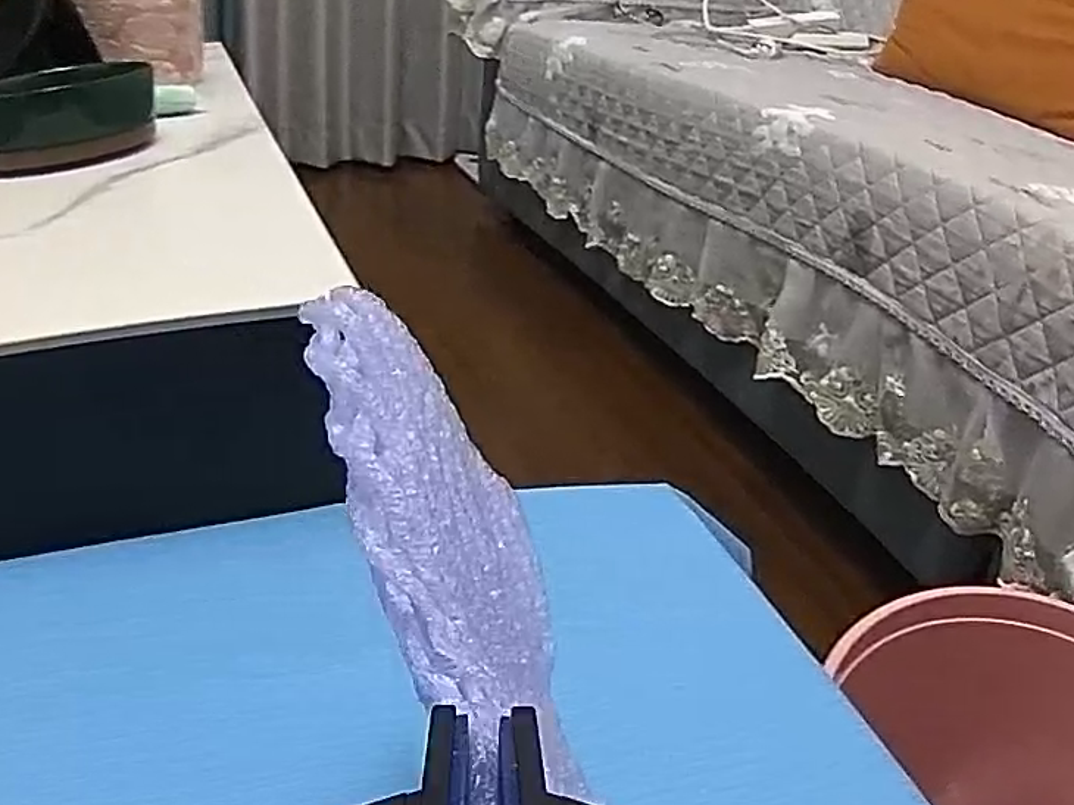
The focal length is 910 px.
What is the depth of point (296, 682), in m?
0.308
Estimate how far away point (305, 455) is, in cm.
37.1
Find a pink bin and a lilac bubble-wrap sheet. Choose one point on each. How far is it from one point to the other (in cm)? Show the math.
Pink bin: pixel (1061, 745), depth ≈ 42.0 cm
Lilac bubble-wrap sheet: pixel (440, 526), depth ≈ 16.3 cm
Offset across the image ≈ 35.3 cm
Depth offset = 42.0 - 16.3 = 25.7 cm
Distance = sqrt(offset across the image^2 + depth offset^2) = sqrt(35.3^2 + 25.7^2) = 43.7 cm
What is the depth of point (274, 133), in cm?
201.8
